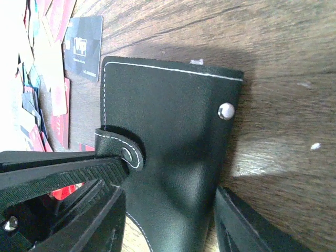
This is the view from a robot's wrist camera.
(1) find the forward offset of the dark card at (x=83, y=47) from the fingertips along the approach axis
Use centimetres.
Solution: Estimated 13.4 cm.
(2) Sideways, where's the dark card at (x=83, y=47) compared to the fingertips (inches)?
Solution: About 3.3 in to the left.
